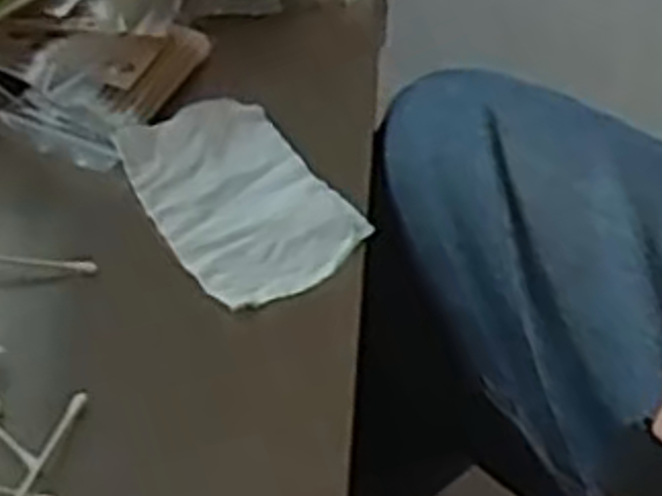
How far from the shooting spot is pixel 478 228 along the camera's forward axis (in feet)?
1.78

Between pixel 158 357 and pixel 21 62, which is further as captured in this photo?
pixel 21 62

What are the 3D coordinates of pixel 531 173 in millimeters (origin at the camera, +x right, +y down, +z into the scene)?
(85, -32, 544)

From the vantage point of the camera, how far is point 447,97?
1.932 feet

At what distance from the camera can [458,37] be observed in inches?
55.68

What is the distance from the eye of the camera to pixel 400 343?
667 millimetres

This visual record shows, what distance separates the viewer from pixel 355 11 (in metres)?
0.64

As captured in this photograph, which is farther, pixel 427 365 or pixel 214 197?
pixel 427 365

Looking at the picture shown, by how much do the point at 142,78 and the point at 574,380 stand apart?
24.6 centimetres

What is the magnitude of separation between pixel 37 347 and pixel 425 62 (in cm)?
91.0

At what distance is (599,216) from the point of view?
51.8 centimetres

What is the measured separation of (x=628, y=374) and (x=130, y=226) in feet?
0.73

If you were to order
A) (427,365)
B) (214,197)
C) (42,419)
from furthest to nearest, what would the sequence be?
(427,365), (214,197), (42,419)

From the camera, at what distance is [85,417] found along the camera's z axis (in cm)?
50.3

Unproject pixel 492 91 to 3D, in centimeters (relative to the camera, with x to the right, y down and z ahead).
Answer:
(7.4, -7.2, 58.6)

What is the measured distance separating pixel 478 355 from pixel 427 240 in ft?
0.18

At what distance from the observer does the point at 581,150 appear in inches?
21.18

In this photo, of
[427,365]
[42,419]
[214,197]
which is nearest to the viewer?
[42,419]

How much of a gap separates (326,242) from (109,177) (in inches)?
4.11

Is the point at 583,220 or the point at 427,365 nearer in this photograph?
the point at 583,220

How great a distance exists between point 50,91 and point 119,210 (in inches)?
2.63

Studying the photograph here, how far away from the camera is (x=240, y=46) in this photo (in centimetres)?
62.1

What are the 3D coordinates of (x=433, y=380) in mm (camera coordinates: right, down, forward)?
(51, 66, 640)
